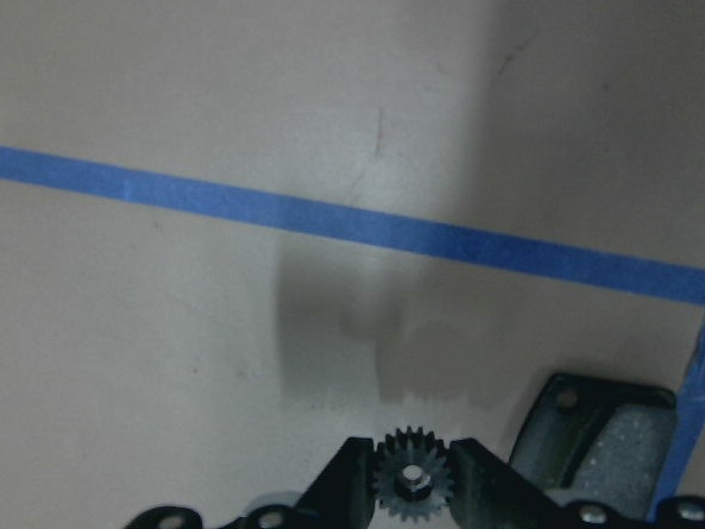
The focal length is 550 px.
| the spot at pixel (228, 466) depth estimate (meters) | 0.189 |
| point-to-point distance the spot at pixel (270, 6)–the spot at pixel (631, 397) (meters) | 0.144 |
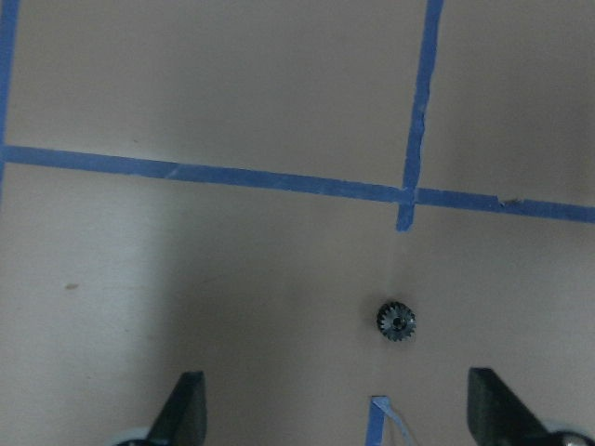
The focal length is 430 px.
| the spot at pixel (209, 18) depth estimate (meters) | 0.250 |
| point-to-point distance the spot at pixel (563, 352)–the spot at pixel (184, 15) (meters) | 0.306 |
